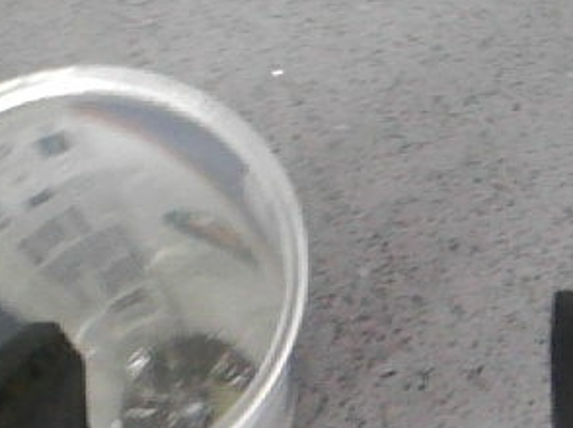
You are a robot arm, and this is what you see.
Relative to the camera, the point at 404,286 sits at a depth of 37.1 centimetres.
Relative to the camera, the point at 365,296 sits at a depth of 37.0 centimetres.
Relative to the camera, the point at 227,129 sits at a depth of 18.8 centimetres.
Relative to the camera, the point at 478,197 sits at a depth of 38.2 centimetres.
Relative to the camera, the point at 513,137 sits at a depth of 39.0 centimetres.
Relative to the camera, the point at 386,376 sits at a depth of 36.1 centimetres.
